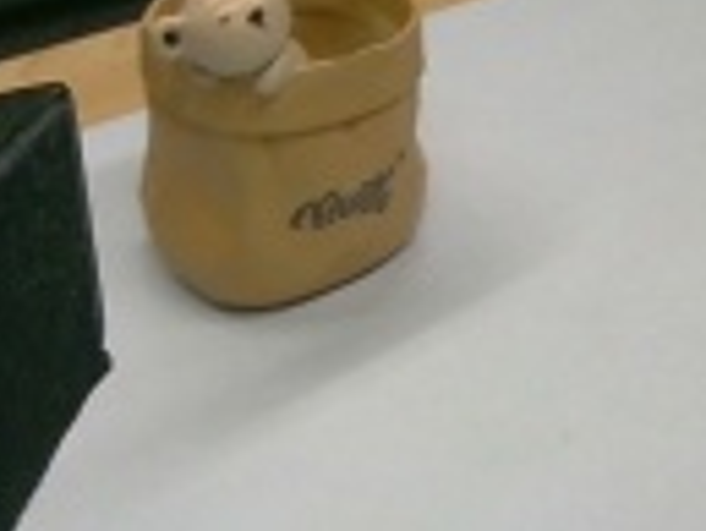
Q1. Could you check which is nearer to the camera, the pot at column 281, row 139 or the spot at column 139, row 227?
A1. The pot at column 281, row 139

Q2. Could you check which is nearer to the camera, the spot at column 604, row 46 or the spot at column 314, row 276?
A2. The spot at column 314, row 276

Q3. Could you check which is nearer to the camera, the spot at column 511, row 62 or the spot at column 478, row 216?
A3. The spot at column 478, row 216

Q4. does the camera sit more than 72 centimetres from the spot at column 385, row 314
A4. No

Q5. Between the pot at column 281, row 139 and the spot at column 385, row 314, what's the distance?
A5. 6.5 centimetres

Q6. How far is the spot at column 456, row 314 from where the picture was taken?
A6. 35.2 centimetres

Q7. dist the spot at column 456, row 314 to the spot at column 139, row 227?
A7. 10.8 centimetres

